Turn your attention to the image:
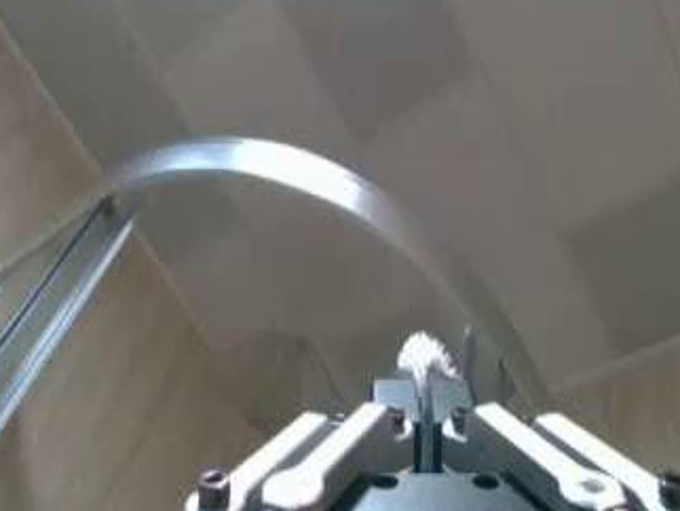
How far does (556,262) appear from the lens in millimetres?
1427

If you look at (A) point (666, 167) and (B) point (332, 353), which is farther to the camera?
(B) point (332, 353)

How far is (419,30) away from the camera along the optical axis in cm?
126.9

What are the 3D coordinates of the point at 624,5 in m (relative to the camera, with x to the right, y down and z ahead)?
(0.497, -0.327, 1.151)

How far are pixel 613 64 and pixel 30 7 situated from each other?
1.19 meters

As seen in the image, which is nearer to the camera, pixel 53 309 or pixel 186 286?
pixel 53 309

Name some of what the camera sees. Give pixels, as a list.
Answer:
- towel (425,360)

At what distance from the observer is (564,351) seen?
1526mm

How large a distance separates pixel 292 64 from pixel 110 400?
2.231 ft

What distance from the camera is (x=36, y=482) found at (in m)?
1.38

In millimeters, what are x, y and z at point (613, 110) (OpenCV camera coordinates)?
(511, -202, 1245)

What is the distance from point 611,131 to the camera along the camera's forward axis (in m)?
1.26

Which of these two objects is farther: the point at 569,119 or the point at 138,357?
the point at 138,357

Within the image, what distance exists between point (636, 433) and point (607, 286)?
229mm

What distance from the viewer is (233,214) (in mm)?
1588

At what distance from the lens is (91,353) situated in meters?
1.54

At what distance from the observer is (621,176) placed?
130.2 cm

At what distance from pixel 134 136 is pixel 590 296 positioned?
3.380 ft
